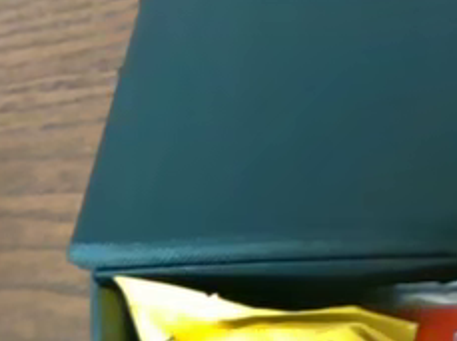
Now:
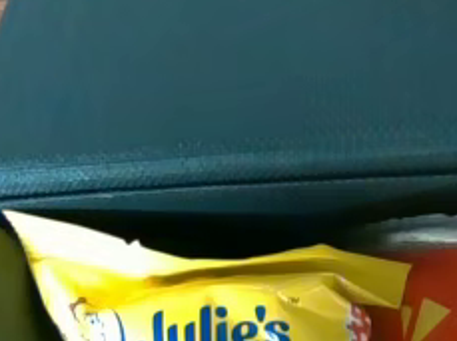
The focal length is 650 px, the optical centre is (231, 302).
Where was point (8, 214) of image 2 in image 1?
[117, 278]
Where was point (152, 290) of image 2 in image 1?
[223, 331]
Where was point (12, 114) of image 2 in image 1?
[121, 209]
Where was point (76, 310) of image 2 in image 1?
out of view
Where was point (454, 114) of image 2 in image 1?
[439, 217]
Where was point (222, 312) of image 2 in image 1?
out of view
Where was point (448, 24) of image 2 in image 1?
[434, 154]
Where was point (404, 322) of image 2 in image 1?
out of view
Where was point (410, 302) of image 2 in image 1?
out of view
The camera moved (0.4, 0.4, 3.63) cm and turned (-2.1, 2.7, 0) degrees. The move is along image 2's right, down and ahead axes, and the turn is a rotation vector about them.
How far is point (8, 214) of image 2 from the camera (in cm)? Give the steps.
In image 1: (117, 278)
Lens distortion: small
With the camera's turn undone = (117, 278) rotated by (2.1, -2.7, 0) degrees = (85, 254)
Shift in x = 85 − 8 = 77 px
Pixels from centre = 85 − 231 = -146 px
Depth = (focal length × move right − pixels from centre × move ahead) / shift = (650 × 0.4 − (-146) × 3.63) / 77 = (260 − (-529.98)) / 77 = 789.98 / 77 = 10.3 cm
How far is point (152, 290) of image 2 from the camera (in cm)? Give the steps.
In image 1: (223, 331)
Lens distortion: small
With the camera's turn undone = (223, 331) rotated by (2.1, -2.7, 0) degrees = (192, 307)
Shift in x = 192 − 152 = 40 px
Pixels from centre = 192 − 231 = -39 px
Depth = (focal length × move right − pixels from centre × move ahead) / shift = (650 × 0.4 − (-39) × 3.63) / 40 = (260 − (-141.57)) / 40 = 401.57 / 40 = 10.0 cm
